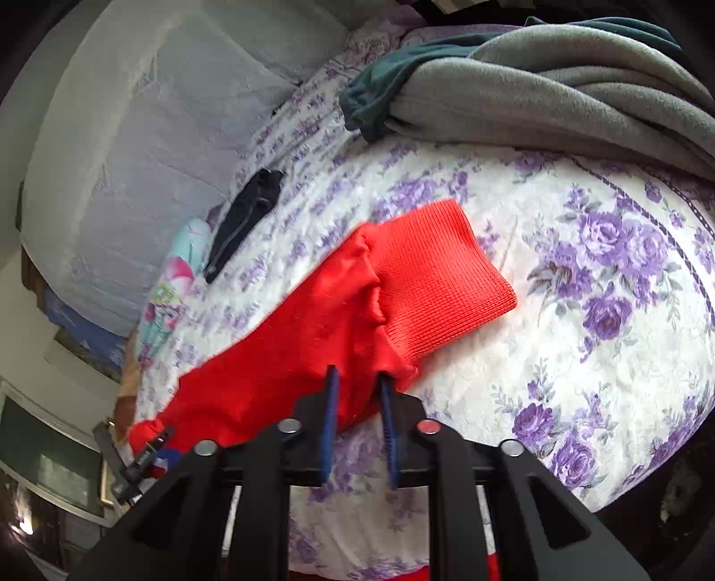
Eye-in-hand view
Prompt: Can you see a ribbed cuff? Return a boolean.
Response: true

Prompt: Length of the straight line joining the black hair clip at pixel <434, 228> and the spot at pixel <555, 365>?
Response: black hair clip not found

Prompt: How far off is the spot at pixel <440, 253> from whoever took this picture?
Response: 11.8 centimetres

